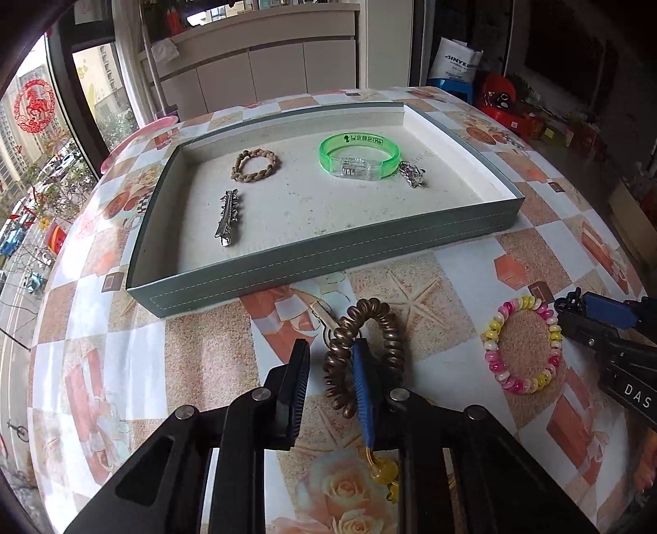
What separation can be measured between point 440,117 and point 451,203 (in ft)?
0.774

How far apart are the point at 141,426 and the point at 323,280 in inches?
6.02

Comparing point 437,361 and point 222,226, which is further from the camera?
point 222,226

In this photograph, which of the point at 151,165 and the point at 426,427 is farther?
the point at 151,165

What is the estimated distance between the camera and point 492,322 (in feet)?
0.428

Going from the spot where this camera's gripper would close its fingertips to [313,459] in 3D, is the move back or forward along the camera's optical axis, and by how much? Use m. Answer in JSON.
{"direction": "back", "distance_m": 0.030}

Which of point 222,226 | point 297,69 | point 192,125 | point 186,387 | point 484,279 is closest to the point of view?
point 186,387

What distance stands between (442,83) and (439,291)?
1.645 m

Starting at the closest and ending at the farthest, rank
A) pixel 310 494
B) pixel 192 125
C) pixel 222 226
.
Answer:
1. pixel 310 494
2. pixel 222 226
3. pixel 192 125

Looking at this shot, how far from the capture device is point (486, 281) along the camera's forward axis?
151 mm

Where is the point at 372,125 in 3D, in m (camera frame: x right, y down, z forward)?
(0.052, -0.198, 0.276)

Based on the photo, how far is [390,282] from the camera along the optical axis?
15.4 cm

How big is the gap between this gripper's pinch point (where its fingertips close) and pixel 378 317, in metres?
0.030

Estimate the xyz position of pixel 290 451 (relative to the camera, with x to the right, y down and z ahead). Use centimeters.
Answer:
(-2.0, 8.3, 10.3)

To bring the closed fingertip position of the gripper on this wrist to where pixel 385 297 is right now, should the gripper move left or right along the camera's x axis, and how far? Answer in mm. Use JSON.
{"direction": "right", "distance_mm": 33}

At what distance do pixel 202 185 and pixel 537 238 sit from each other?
0.331 m

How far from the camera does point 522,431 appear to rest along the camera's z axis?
95 millimetres

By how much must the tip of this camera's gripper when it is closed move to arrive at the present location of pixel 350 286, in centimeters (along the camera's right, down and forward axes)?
(1.2, -3.1, 2.3)

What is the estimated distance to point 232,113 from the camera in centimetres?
36.1

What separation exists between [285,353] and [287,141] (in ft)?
0.787

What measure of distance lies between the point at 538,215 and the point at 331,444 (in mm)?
272

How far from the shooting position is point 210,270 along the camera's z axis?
0.403ft

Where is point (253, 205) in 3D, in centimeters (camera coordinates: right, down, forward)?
(-6.3, -6.2, 19.4)

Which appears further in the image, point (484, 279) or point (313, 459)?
point (484, 279)

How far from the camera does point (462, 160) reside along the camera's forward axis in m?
0.206

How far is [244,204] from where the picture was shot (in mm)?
196

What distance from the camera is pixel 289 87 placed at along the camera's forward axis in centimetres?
109.3
